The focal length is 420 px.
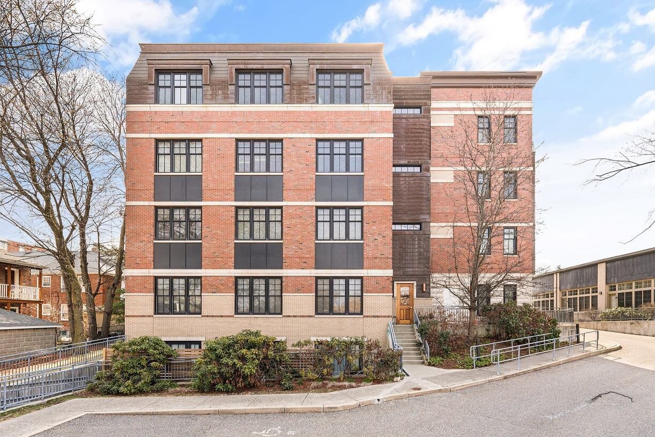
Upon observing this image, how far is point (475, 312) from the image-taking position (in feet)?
65.4

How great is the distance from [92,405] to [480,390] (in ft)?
40.0

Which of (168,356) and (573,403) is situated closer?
(573,403)

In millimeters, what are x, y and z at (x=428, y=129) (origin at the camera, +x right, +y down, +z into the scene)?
(5697, -5013, 23866)

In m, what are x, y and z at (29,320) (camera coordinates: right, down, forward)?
(-15.54, 5.31, 22.13)

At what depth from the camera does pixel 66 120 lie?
20.7 metres

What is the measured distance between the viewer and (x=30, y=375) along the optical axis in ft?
44.2

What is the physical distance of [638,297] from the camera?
31.0 meters

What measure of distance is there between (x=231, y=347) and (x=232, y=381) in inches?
44.6

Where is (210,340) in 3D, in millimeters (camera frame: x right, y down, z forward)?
(-4180, 4383, 15138)

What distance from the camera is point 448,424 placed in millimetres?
10153

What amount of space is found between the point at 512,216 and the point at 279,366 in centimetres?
1491

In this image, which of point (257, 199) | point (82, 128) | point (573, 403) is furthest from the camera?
point (82, 128)

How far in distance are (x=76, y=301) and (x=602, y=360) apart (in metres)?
25.9

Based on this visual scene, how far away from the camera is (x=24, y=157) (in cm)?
1847

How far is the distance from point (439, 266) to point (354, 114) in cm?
998

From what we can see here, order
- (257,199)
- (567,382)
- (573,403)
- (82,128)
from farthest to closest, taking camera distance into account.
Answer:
(82,128)
(257,199)
(567,382)
(573,403)

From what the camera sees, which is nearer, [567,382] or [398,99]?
[567,382]

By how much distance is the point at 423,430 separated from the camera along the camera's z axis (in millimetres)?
9792

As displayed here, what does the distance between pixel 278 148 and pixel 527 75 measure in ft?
49.1

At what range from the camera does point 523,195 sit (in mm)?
23869

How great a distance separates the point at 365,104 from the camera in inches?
760
